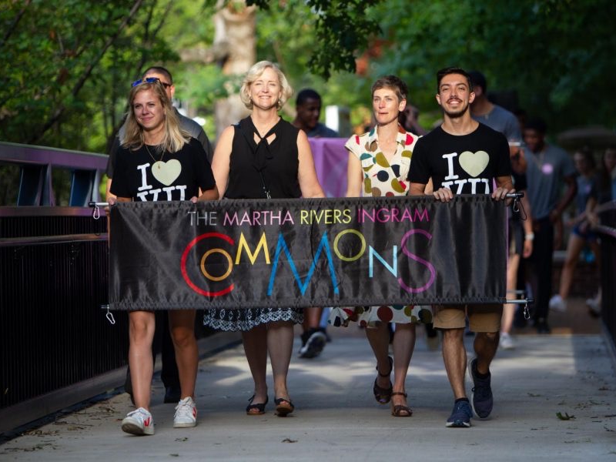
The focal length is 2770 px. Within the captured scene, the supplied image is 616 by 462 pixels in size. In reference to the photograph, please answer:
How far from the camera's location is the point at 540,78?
51.6 m

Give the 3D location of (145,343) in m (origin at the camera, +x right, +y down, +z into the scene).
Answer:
(-0.92, 0.64, 15.72)

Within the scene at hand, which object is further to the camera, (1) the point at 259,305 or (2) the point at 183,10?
(2) the point at 183,10

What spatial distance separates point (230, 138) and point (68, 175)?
10.8 meters

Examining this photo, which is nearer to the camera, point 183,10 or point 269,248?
point 269,248

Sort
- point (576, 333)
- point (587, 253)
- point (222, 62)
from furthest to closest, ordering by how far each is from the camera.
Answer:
1. point (222, 62)
2. point (587, 253)
3. point (576, 333)

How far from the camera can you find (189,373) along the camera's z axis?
53.8 feet

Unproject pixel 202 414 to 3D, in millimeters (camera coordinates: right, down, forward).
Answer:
(-669, 1160, 17502)

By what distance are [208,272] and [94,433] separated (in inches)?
48.1

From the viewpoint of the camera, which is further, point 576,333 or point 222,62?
point 222,62

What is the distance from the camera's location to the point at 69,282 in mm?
17567

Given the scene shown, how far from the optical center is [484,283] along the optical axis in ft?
50.9

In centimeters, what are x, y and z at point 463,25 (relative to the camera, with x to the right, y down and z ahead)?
(246, -324, 4365)

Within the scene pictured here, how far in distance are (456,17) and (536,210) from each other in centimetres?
1695

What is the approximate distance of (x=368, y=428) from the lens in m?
16.0

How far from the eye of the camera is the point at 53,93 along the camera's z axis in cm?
2538

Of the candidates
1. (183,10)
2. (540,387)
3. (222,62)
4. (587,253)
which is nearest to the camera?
(540,387)

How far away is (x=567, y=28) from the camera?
38.8 m

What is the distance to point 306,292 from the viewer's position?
51.4 feet

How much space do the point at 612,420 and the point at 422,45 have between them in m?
32.8

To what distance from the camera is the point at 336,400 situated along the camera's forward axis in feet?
61.2

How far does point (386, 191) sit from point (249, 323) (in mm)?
1547

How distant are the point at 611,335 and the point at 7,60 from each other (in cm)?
578
